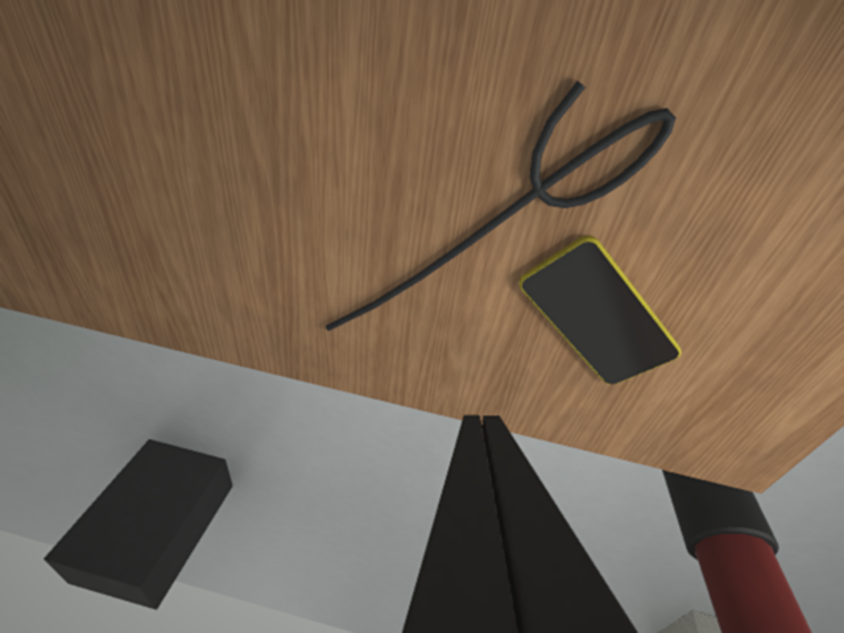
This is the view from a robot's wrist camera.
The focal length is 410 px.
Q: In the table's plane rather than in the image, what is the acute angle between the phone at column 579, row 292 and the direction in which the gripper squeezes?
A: about 45°
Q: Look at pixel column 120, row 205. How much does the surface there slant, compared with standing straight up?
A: about 90°
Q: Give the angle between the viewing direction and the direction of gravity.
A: about 38°
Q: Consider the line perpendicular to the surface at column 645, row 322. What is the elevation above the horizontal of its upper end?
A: about 89°
